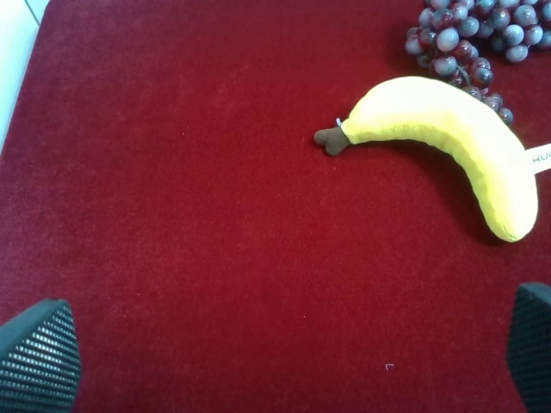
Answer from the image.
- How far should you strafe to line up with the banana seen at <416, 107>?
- 110 millimetres to the right.
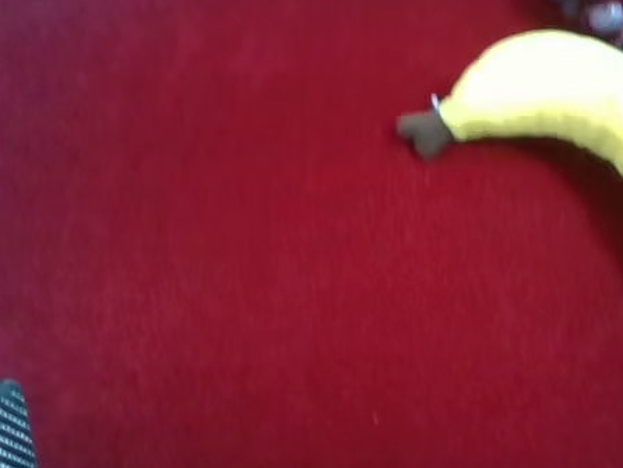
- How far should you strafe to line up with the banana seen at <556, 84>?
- 98 millimetres to the right.
